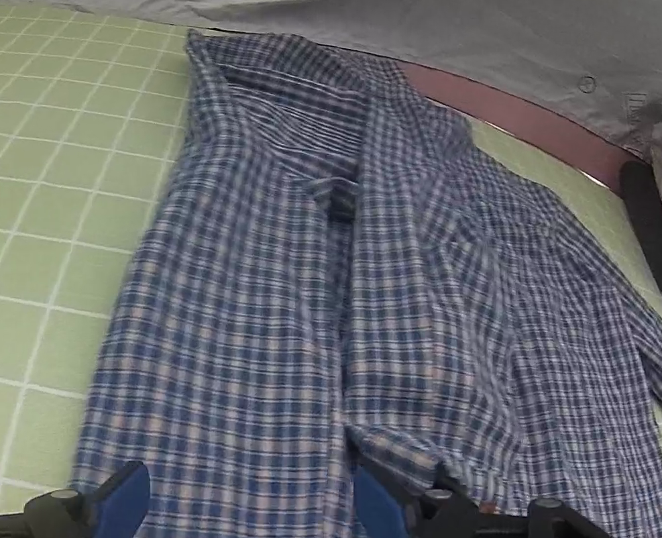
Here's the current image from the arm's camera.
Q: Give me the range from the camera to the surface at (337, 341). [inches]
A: 10.4 inches.
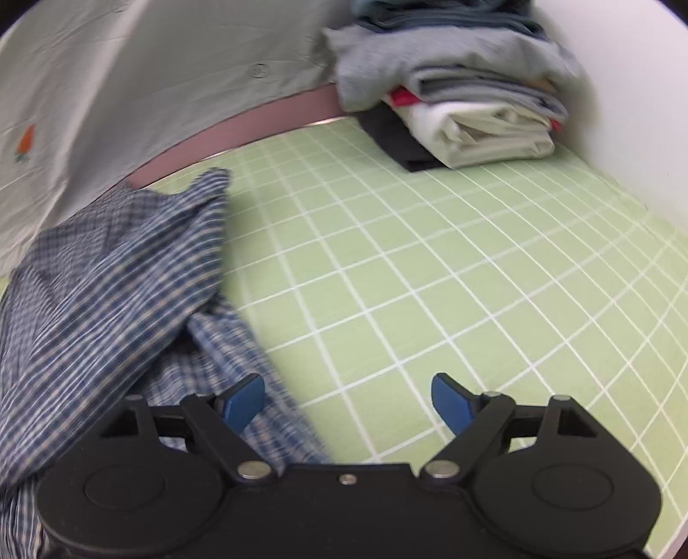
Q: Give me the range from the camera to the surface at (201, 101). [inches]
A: 16.4 inches.
